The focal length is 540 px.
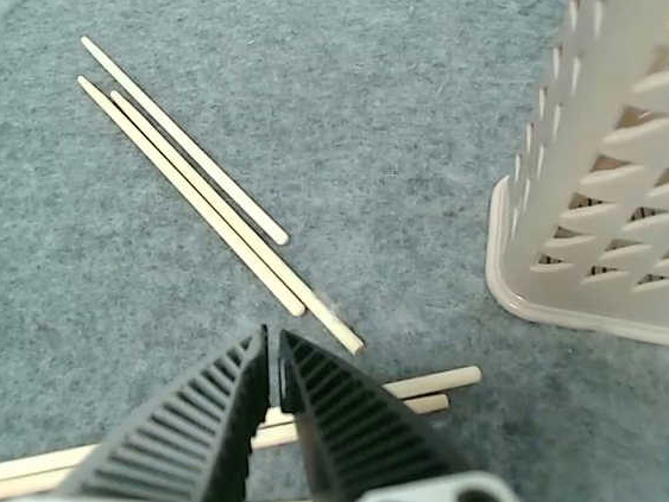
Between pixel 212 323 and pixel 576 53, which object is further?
pixel 212 323

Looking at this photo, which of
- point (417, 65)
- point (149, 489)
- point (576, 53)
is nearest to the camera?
point (149, 489)

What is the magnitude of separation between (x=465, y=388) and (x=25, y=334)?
0.517ft

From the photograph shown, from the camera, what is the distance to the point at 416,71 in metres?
0.27

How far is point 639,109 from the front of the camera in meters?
0.12

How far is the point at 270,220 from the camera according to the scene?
21.6 centimetres

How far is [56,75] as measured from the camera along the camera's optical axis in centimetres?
27.5

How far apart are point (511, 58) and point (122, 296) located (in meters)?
0.21

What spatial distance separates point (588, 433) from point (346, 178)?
0.424 ft

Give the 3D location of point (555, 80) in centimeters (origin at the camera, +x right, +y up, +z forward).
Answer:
(6.0, 4.6, 14.7)

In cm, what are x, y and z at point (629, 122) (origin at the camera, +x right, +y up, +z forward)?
(6.7, 2.9, 12.4)

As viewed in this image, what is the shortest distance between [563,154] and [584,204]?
1.8 centimetres

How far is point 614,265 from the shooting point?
15.8cm

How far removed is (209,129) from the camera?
0.25 m

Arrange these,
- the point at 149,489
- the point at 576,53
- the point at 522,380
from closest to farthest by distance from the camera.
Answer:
the point at 149,489 < the point at 576,53 < the point at 522,380

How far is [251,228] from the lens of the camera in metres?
0.21

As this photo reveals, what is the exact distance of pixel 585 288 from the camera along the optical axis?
6.76 inches

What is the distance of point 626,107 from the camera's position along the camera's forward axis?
119 millimetres

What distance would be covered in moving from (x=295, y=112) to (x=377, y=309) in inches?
4.32

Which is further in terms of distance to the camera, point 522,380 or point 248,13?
point 248,13

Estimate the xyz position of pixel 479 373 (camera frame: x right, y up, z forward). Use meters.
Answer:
(0.048, -0.041, 0.180)

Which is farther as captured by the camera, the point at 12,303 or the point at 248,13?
the point at 248,13

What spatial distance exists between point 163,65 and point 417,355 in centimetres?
19.9
